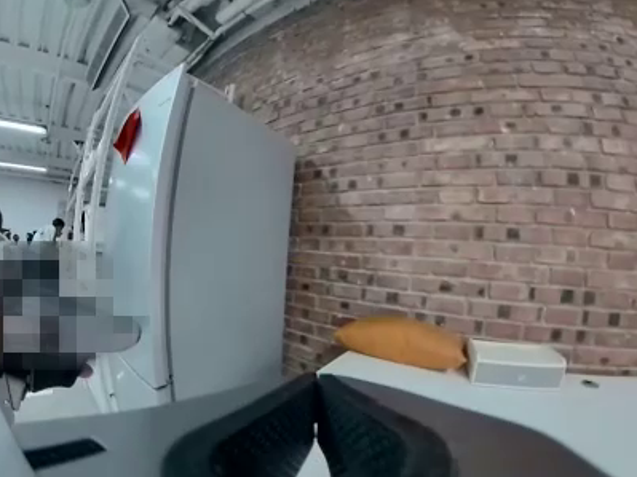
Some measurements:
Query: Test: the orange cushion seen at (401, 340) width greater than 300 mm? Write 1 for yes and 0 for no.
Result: 0
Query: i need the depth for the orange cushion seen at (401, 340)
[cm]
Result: 62.9 cm.
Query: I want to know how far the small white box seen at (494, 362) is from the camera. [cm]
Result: 49.5 cm.
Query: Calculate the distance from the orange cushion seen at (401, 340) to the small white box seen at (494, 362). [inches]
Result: 9.8 in.
